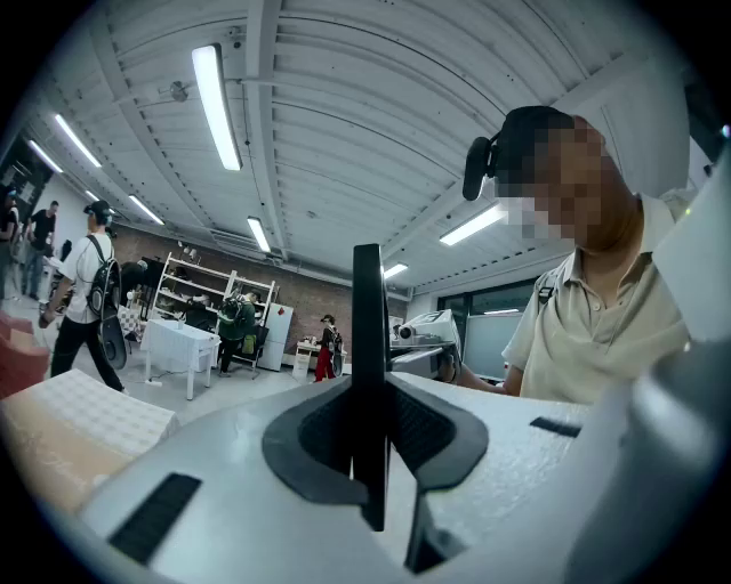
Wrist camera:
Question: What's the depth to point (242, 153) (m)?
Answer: Maybe 1.45 m.

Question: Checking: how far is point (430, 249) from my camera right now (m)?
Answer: It's 2.92 m away.

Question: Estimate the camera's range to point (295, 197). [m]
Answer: It's 2.22 m away.

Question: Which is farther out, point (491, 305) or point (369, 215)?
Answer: Point (491, 305) is deeper.

